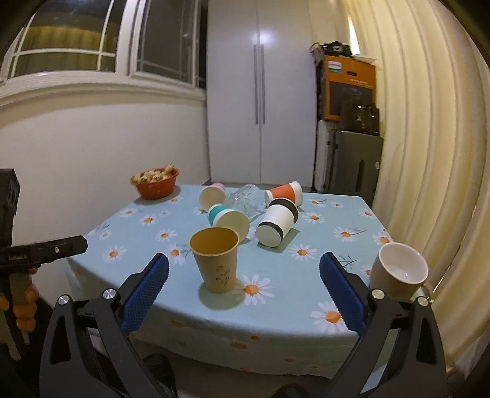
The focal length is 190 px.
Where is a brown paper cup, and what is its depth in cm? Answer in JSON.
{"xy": [214, 259], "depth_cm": 22.7}
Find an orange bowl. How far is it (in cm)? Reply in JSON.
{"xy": [155, 184], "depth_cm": 55.1}
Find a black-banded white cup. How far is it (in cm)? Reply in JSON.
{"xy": [277, 225], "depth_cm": 34.9}
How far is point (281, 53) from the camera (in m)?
1.263
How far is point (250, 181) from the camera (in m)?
1.852
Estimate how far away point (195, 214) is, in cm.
50.2
